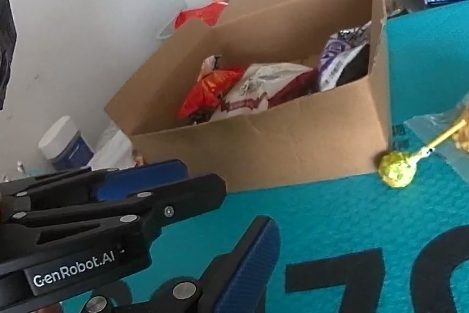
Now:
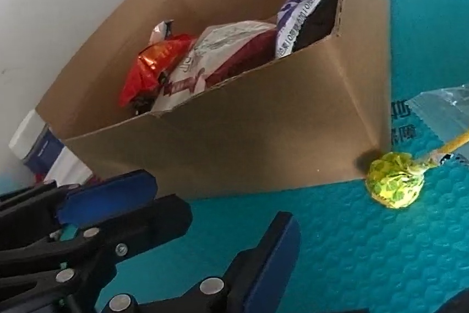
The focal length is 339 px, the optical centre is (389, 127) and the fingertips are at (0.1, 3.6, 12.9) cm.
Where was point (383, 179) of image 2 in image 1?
[390, 165]
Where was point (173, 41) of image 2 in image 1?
[228, 71]
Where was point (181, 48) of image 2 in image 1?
[235, 77]
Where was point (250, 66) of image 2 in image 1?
[300, 94]
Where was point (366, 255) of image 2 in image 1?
[378, 217]
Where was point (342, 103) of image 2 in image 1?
[367, 122]
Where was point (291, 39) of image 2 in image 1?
[333, 78]
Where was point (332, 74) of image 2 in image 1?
[364, 103]
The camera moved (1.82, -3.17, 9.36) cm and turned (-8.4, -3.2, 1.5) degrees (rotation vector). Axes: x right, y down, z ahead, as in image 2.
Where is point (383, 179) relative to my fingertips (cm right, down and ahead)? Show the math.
Same point in image 1: (390, 165)
Lens distortion: small
With the camera's turn undone = (390, 165) rotated by (8.4, 3.2, -1.5) degrees = (409, 115)
Parallax in y = 115 - 179 = -64 px
Pixels from centre = 115 - 127 = -12 px
Depth = (focal length * move down - pixels from centre * move ahead) / parallax = (339 * (-3.17) - (-12) * 9.36) / (-64) = (-1074.63 - (-112.32)) / (-64) = -962.31 / (-64) = 15.0 cm
Right of the camera = (x - centre x) * depth / focal length = (383 - 389) * 15.0 / 339 = -0.3 cm
Down from the camera = (y - centre y) * depth / focal length = (179 - 127) * 15.0 / 339 = 2.3 cm
Offset = (right, down, depth) - fingertips = (-0.3, 2.3, 15.0) - (0.1, 3.6, 12.9) = (-0.4, -1.3, 2.1) cm
Would closing now pinch that exact spot? no
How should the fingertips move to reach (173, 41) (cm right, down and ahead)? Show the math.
Same point in image 1: (228, 71)
Lens distortion: too large to triangulate
Estimated depth ~ 21.3 cm
Right of the camera ~ -16.3 cm
Down from the camera ~ -6.5 cm
Offset = (right, down, depth) - fingertips = (-16.3, -6.5, 21.3) - (0.1, 3.6, 12.9) = (-16.4, -10.1, 8.4) cm
Would closing now pinch that exact spot? no
